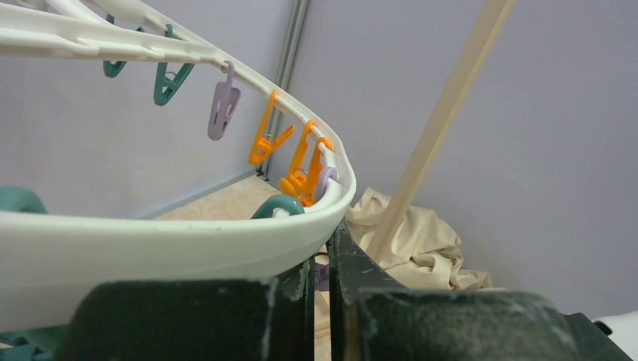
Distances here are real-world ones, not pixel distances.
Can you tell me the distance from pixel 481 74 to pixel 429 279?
409 mm

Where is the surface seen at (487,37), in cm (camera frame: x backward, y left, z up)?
(-31.7, -16.0, 14.1)

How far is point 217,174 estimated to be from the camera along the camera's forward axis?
80.8cm

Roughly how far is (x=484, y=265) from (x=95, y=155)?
79.4 cm

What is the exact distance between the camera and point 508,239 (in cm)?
68.2

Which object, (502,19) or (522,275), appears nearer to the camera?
(502,19)

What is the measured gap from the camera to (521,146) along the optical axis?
620 millimetres

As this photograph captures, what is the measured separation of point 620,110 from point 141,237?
716mm

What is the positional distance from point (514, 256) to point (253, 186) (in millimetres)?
629

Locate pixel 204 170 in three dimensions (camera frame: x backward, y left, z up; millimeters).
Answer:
(-764, 283, 24)

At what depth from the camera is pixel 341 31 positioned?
730mm

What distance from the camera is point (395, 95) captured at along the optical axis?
2.338 ft

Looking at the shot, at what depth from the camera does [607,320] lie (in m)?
0.25

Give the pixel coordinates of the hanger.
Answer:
[150, 249]

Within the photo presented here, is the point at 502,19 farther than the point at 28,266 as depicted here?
Yes

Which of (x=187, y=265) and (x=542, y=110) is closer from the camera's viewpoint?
(x=187, y=265)

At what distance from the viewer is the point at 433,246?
2.205 ft

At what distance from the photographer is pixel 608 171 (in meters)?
0.56
